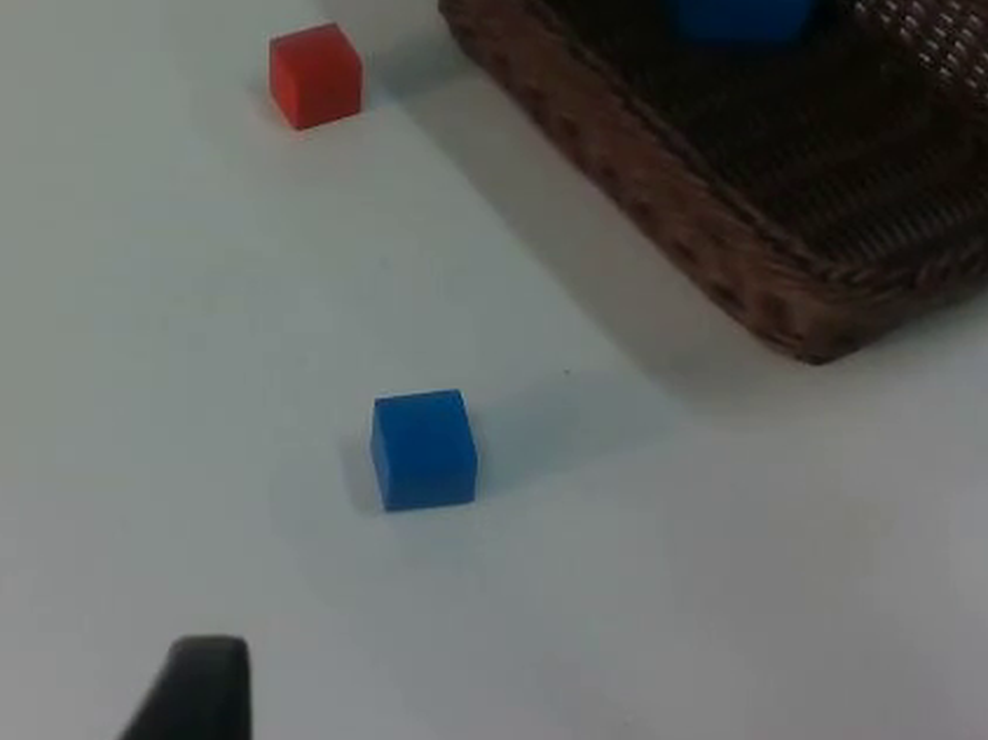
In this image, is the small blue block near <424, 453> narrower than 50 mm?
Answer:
yes
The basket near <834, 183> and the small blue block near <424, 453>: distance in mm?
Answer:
roughly 210 mm
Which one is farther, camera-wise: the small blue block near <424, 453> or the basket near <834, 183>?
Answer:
the basket
